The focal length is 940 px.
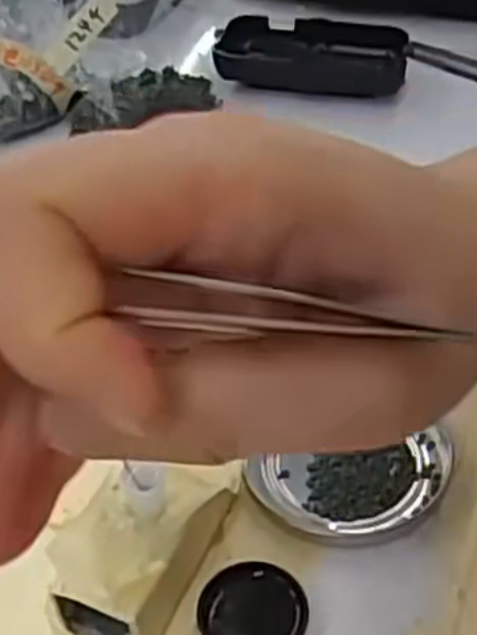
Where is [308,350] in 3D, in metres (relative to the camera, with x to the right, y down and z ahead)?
(0.012, 0.006, 0.156)

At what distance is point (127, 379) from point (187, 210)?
28mm

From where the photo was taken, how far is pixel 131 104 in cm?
52.0

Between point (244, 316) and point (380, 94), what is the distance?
1.401ft

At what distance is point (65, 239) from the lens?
5.36 inches

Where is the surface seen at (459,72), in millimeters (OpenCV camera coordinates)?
(133, -147, 564)

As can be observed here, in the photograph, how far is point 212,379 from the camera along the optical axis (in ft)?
0.511

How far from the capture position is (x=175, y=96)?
1.739ft

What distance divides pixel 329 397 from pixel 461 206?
5.6 centimetres

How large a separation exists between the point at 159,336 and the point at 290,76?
424 millimetres

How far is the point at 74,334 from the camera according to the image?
139mm

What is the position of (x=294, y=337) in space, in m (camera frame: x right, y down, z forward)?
(0.009, 0.003, 0.155)

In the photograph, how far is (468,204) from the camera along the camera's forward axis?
0.191 metres

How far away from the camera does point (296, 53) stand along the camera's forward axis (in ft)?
1.881

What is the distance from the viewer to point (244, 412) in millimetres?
158

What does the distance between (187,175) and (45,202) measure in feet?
0.074

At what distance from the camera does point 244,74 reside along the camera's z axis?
549mm

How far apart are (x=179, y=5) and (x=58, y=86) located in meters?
0.152
